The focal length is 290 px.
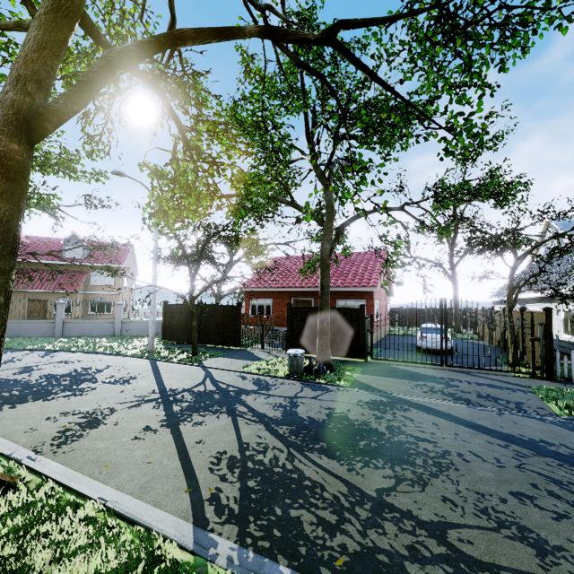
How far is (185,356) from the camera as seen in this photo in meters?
13.8

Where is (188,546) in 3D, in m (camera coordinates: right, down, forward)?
(-1.08, 2.86, 3.16)

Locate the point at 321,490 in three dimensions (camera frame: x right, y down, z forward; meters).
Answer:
(0.50, 2.95, 4.17)

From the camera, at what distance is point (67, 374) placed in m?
10.4

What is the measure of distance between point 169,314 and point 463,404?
16768mm

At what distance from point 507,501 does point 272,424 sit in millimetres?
4160

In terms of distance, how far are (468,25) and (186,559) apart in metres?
8.89

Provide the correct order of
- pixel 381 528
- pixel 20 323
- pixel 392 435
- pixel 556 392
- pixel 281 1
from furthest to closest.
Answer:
pixel 20 323 → pixel 281 1 → pixel 556 392 → pixel 392 435 → pixel 381 528

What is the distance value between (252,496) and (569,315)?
1633cm

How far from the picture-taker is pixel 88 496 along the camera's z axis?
12.8 ft

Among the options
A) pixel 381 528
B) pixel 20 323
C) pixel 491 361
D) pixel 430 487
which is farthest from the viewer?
pixel 20 323

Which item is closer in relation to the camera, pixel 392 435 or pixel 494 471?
pixel 494 471

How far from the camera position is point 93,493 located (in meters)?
3.95

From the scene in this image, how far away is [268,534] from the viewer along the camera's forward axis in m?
3.37

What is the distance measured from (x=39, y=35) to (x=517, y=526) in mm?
8746

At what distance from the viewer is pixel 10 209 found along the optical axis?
368cm

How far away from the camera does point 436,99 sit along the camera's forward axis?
19.3ft

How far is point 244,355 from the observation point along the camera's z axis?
14320mm

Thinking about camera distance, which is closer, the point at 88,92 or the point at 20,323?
the point at 88,92

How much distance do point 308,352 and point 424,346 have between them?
6.11 m

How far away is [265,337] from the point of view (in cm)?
1867

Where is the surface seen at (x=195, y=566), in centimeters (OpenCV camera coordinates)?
(-93, 286, 294)

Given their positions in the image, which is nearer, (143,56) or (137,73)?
(143,56)
